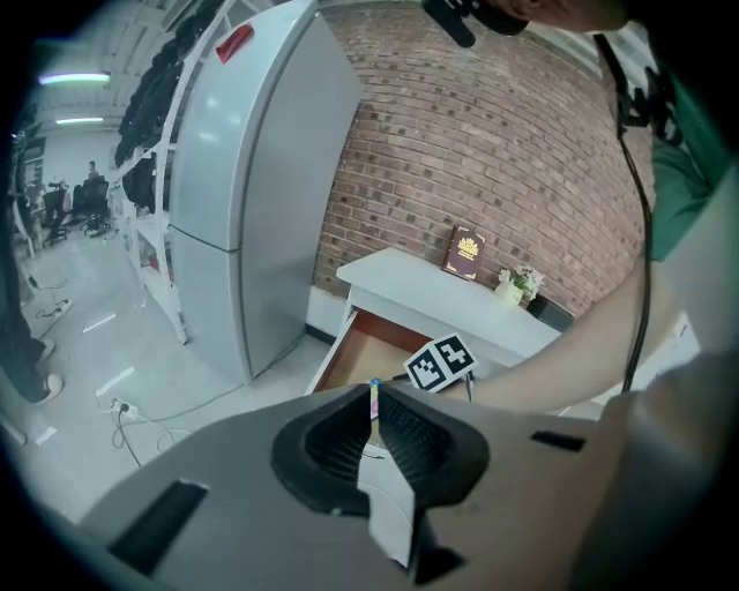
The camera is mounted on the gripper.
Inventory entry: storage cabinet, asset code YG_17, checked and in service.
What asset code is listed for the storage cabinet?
The storage cabinet's asset code is YG_17.
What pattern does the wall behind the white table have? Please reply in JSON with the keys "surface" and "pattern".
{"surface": "wall", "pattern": "rows of bricks"}
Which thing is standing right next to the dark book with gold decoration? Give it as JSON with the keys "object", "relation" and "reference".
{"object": "potted plant with pale flowers", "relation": "next to", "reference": "dark book with gold decoration"}
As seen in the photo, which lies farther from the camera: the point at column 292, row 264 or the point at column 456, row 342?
The point at column 292, row 264.
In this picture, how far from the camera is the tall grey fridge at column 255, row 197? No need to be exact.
Roughly 42 centimetres.
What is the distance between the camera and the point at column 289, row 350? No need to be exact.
Roughly 102 centimetres.
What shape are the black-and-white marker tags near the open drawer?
The marker tags are square.
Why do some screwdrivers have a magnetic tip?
A magnetic tip holds steel screws in place so they don't fall off while you position and drive them.
